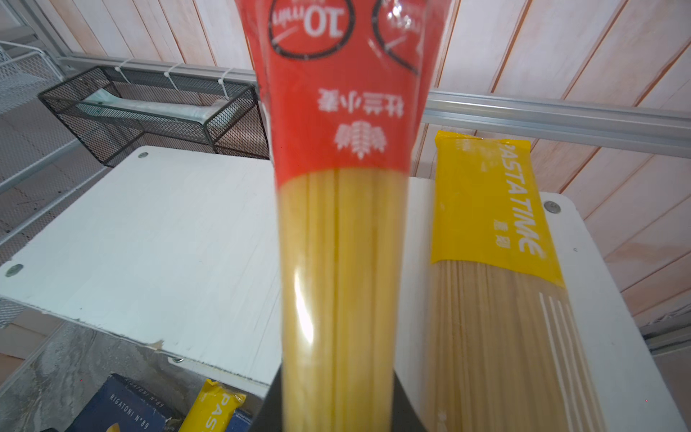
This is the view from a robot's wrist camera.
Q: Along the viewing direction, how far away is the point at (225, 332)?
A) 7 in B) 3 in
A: A
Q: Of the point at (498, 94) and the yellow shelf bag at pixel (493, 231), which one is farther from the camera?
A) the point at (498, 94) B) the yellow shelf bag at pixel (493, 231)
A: A
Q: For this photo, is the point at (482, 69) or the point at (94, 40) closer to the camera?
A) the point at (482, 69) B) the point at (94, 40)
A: A
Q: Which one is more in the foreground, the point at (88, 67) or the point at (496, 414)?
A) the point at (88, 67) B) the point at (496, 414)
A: B
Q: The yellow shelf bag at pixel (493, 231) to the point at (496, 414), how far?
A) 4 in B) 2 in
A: A
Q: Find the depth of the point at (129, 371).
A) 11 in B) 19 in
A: B
